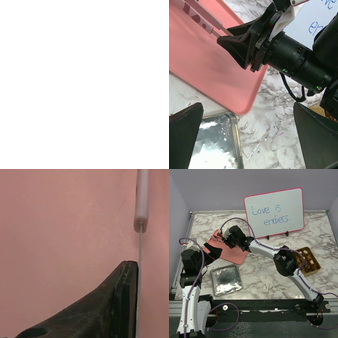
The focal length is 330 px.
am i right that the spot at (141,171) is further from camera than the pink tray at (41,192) no
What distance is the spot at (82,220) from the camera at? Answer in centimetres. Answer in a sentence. Along the camera's viewing axis, the spot at (82,220) is 20.4 cm out.
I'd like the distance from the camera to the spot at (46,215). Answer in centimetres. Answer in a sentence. The spot at (46,215) appears at a camera distance of 20.7 cm.
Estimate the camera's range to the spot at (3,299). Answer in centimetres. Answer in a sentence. The spot at (3,299) appears at a camera distance of 20.6 cm.
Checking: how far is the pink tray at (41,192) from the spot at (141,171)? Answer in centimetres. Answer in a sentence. As the crow flies, the pink tray at (41,192) to the spot at (141,171) is 7.8 cm.
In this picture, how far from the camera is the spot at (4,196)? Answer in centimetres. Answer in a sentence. From the viewpoint of this photo, the spot at (4,196) is 21.1 cm away.
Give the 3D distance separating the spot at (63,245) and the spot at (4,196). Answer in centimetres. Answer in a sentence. The distance of the spot at (63,245) from the spot at (4,196) is about 4.5 cm.
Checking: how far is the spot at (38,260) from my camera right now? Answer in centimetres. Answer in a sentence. The distance between the lens and the spot at (38,260) is 20.5 cm.
